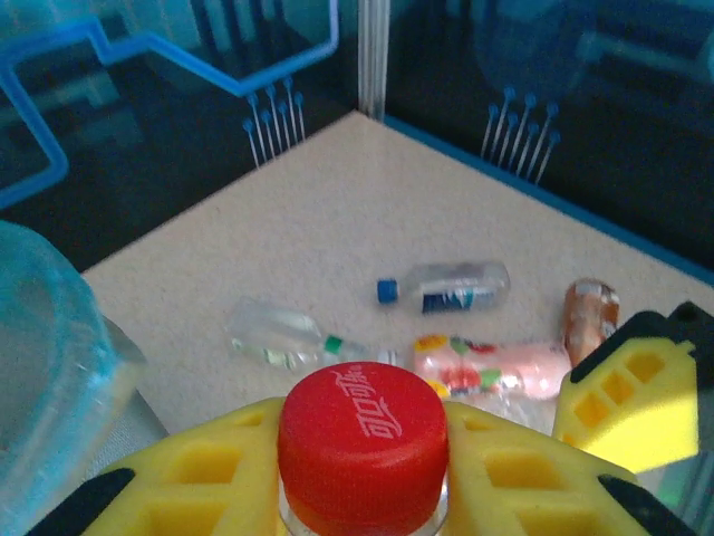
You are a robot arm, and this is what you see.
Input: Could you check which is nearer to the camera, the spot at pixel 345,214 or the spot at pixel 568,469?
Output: The spot at pixel 568,469
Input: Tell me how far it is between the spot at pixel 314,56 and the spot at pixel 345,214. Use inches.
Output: 11.0 inches
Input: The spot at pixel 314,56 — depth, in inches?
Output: 28.7 inches
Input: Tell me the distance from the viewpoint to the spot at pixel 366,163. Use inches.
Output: 30.4 inches
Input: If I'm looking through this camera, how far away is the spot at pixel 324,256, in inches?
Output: 24.9 inches
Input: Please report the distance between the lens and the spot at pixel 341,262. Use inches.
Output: 24.6 inches
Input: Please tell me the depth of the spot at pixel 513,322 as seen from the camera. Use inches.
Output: 22.0 inches
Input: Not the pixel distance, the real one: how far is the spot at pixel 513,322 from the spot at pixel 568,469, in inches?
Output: 20.5 inches
